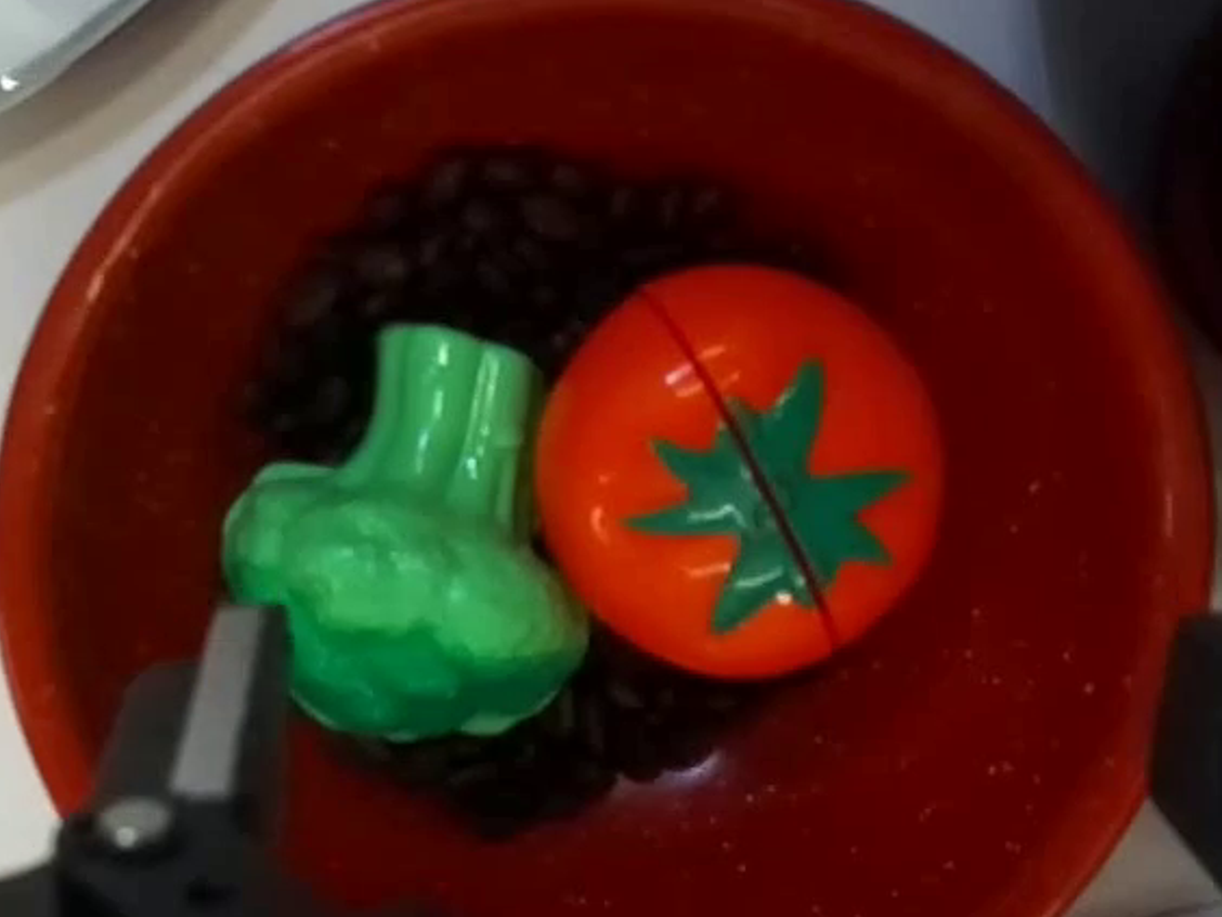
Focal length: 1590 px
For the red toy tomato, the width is 0.053 m.
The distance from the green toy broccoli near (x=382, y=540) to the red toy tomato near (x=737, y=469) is 0.048 m.
